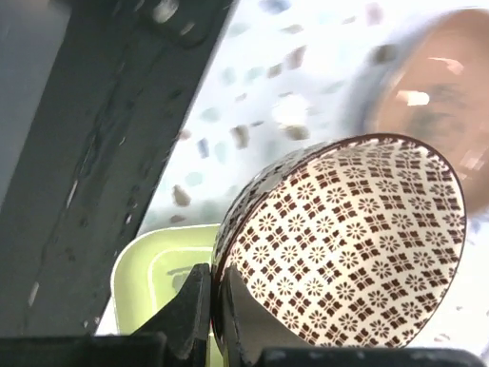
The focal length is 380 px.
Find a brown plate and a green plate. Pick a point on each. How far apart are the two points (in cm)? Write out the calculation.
Brown plate: at (451, 98), depth ≈ 32.6 cm
Green plate: at (152, 267), depth ≈ 33.8 cm
Difference in the image plane ≈ 30.4 cm
Depth difference = 33.8 - 32.6 = 1.2 cm
Straight-line distance = sqrt(difference in the image plane^2 + depth difference^2) = sqrt(30.4^2 + 1.2^2) = 30.4 cm
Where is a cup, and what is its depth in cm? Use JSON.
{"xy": [342, 237], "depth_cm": 16.5}
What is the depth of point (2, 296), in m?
0.326
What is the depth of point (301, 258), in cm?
16.5
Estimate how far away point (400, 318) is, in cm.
16.3
